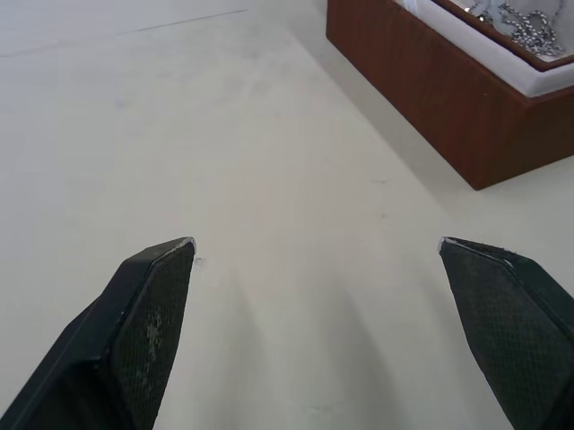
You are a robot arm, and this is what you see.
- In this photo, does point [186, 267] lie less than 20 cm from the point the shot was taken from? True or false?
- true
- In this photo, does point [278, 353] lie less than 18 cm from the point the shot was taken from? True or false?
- true
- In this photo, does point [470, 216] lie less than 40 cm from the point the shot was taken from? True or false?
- true
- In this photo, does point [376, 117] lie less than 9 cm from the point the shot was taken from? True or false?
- false
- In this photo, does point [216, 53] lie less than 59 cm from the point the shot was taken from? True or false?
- true
